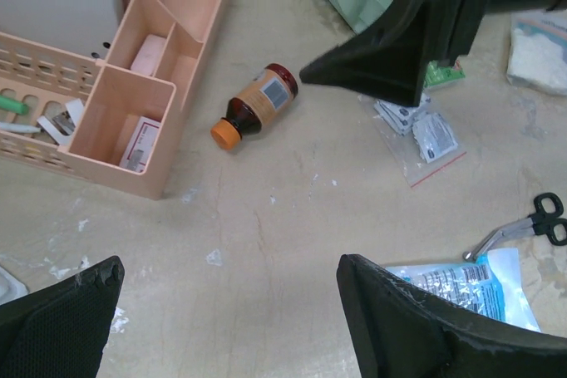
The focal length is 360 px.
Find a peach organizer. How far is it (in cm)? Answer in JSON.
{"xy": [23, 70], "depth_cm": 33.5}
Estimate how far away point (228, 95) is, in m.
0.396
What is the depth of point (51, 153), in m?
0.299
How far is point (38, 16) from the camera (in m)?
0.314
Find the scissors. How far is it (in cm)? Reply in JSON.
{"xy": [537, 224], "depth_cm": 40.4}
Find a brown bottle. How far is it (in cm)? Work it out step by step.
Position in the image: (268, 95)
Edges: (216, 142), (291, 74)
Apparent span = sqrt((291 - 216)^2 + (142 - 74)^2) = 101 px
True span: about 10.3 cm
Distance = focal length * true span / apparent span = 360 * 10.3 / 101 = 36.7 cm
